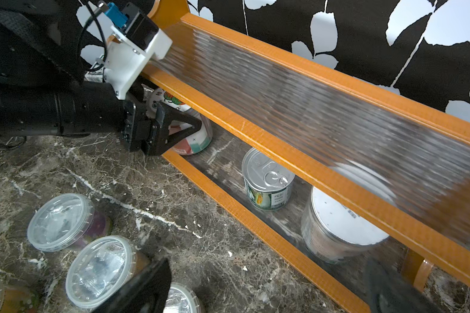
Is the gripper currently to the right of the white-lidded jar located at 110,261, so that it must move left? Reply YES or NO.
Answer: YES
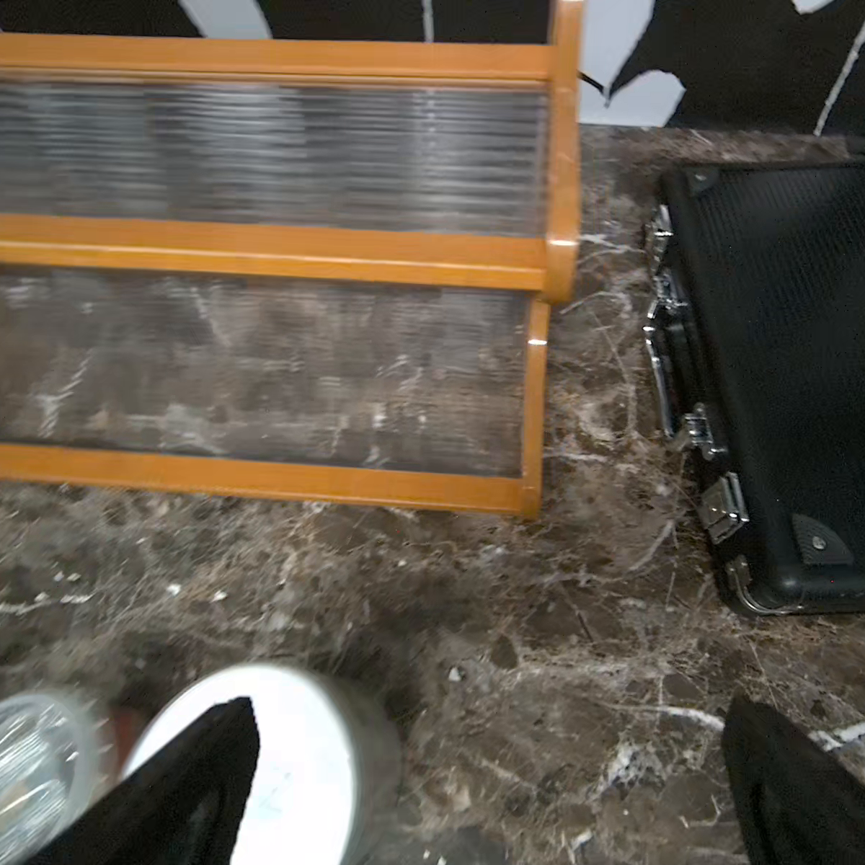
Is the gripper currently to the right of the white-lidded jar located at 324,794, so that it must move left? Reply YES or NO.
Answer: YES
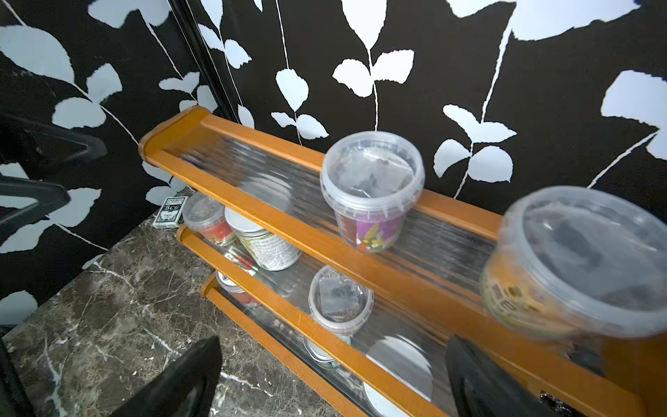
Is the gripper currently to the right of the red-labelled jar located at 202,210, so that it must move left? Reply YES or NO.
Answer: YES
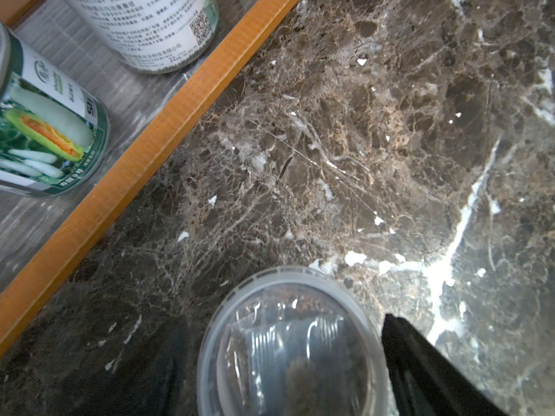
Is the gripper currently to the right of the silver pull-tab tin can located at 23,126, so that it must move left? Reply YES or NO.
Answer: YES
